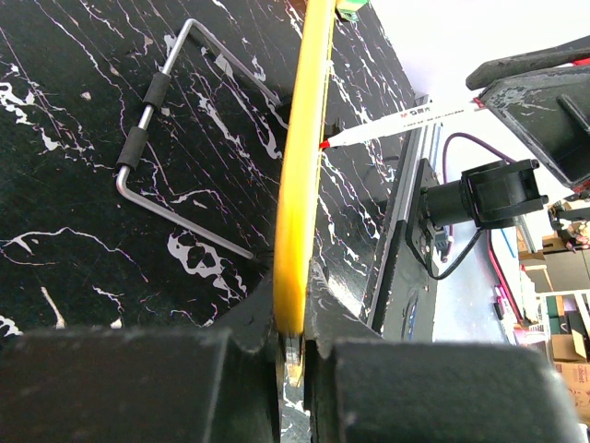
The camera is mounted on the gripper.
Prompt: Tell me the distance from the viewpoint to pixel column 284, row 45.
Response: about 36.3 cm

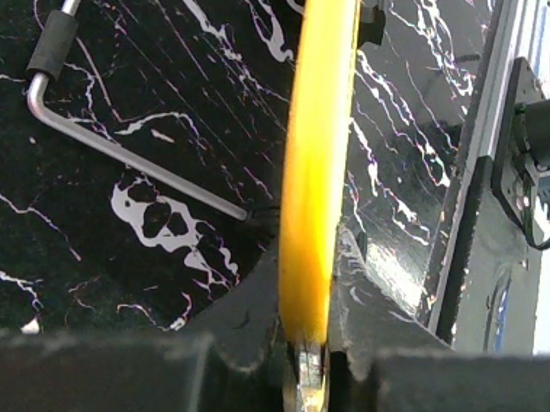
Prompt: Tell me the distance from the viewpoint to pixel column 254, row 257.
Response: about 26.8 cm

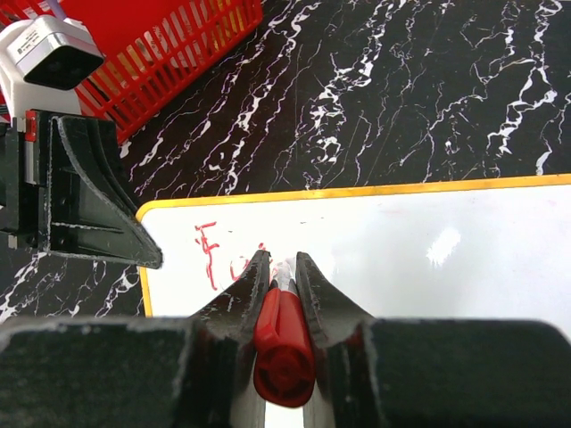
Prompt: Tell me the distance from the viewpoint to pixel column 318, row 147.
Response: about 43.3 cm

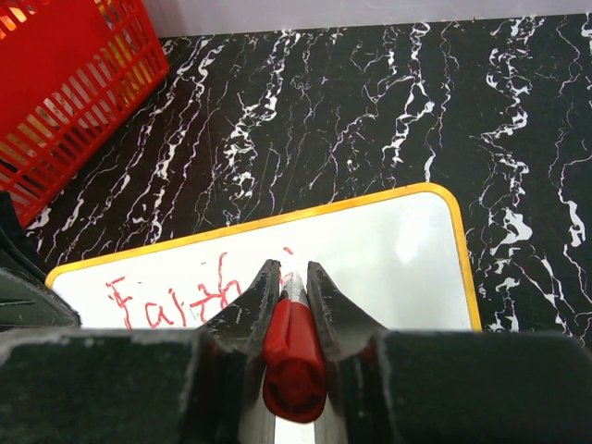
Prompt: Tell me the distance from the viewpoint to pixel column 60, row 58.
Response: about 45.5 cm

